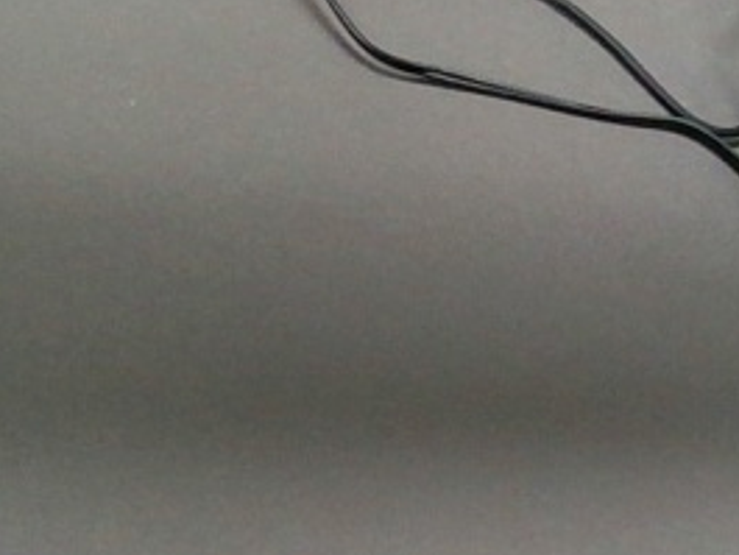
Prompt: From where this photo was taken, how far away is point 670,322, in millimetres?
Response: 359

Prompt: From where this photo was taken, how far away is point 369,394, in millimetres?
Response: 338

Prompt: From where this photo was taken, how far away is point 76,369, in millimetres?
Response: 335

